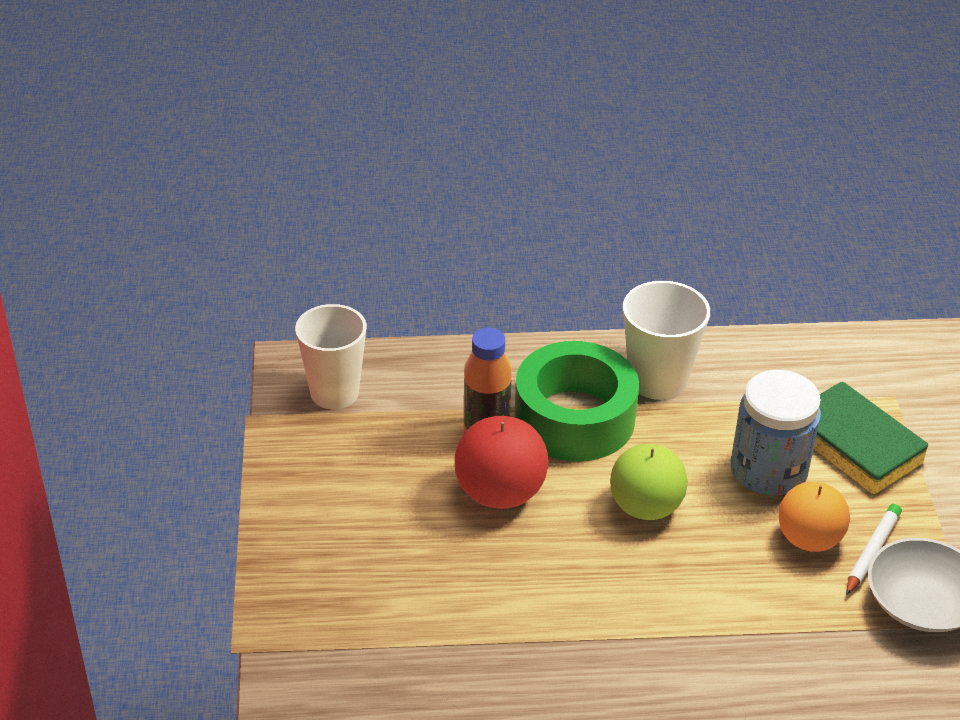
distance camera the sponge seen at (x=865, y=439)
Measure in feet.

Estimated at 5.1 feet.

Order point (x=917, y=201) and the marker seen at (x=873, y=546) by distance to the camera: which is closest?

That would be the marker seen at (x=873, y=546).

What distance is the cup seen at (x=661, y=353) from the camera at (feet)?

The depth is 5.2 feet.

Please tell me whether point (x=615, y=319) or point (x=841, y=403) is farther from the camera.

I'd go with point (x=615, y=319).

Point (x=736, y=118) — depth (feet)?

Roughly 11.0 feet from the viewpoint.

Which one is closer up, point (x=182, y=370) or point (x=663, y=314)?

Point (x=663, y=314), it seems.

Give the depth of point (x=307, y=377) relative to the camera. Measure in feet.

Approximately 5.3 feet.

